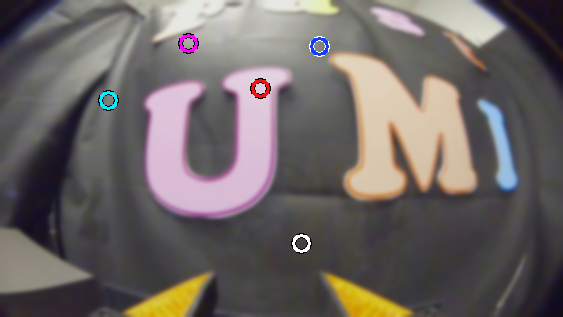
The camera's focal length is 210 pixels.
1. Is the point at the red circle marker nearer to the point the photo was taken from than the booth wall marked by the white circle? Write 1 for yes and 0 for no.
0
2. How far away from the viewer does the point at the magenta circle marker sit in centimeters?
42.5 centimetres.
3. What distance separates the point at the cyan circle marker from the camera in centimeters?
41.0 centimetres.
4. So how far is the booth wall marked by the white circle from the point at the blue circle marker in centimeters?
42.3 centimetres.
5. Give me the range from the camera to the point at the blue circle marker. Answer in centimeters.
37.7 centimetres.
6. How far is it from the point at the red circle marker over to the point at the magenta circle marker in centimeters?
29.2 centimetres.
